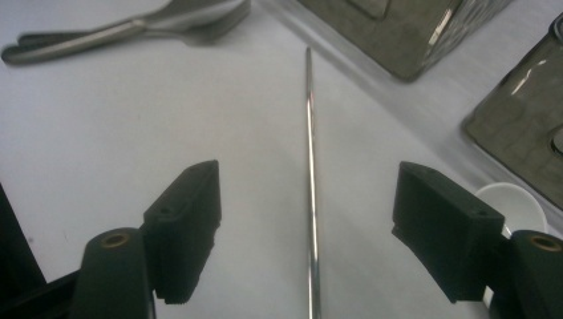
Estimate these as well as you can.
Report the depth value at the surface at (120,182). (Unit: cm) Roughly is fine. Approx. 18 centimeters.
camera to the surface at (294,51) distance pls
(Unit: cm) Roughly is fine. Approx. 22 centimeters.
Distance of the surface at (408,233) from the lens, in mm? Approx. 92 millimeters.
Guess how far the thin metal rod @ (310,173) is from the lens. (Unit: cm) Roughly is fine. Approx. 18 centimeters.
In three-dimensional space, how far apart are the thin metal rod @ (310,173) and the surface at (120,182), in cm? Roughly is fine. Approx. 12 centimeters.
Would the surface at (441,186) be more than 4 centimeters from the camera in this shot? Yes.
